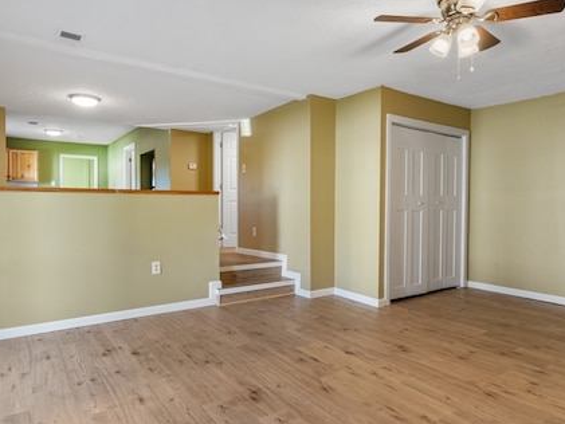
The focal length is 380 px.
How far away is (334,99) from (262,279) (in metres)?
2.36

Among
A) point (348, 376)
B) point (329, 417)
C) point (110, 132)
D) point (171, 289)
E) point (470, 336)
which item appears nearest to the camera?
point (329, 417)

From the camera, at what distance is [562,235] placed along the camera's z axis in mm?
4282

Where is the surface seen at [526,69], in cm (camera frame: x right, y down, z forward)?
(228, -134, 355)

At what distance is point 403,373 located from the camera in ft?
8.17

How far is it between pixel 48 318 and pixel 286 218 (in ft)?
8.92

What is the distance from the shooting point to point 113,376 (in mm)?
2419

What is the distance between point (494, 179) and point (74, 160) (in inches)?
323

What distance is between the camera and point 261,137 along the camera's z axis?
5.34 meters

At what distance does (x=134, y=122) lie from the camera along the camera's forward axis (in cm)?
594

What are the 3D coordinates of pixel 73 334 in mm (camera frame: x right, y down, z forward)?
(-1781, 1042, 3187)

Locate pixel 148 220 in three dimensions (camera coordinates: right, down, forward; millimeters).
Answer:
(-1350, 87, 3772)

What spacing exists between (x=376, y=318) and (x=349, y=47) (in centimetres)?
248

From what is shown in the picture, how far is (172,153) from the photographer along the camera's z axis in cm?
660

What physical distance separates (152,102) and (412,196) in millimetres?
3414

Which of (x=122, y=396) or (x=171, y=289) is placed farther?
(x=171, y=289)

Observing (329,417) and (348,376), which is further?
(348,376)

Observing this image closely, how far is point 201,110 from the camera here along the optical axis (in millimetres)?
5208

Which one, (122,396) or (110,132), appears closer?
(122,396)

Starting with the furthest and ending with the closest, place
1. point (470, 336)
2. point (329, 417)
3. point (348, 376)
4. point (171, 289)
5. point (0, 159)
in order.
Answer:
point (0, 159), point (171, 289), point (470, 336), point (348, 376), point (329, 417)

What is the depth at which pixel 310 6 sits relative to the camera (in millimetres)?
2400

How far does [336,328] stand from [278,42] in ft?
8.09

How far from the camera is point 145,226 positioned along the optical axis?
148 inches
